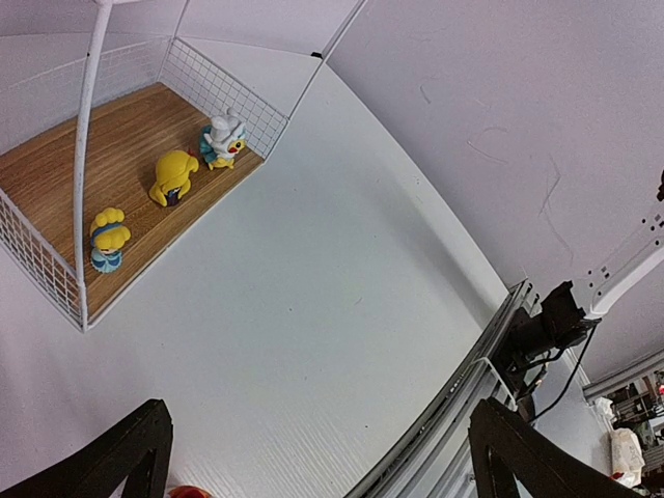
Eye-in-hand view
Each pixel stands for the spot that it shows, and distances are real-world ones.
distance the spot at <518, 211> to the spot at <200, 214> = 23.6 in.
the spot at <200, 214> or the spot at <518, 211> nearer camera = The spot at <200, 214>.
distant one of the spot at <475, 214>, the spot at <202, 309> = The spot at <475, 214>.
the spot at <275, 480> z distance from camera = 9.3 in.
Distance (the spot at <475, 214>, the spot at <509, 23>) = 16.3 in.
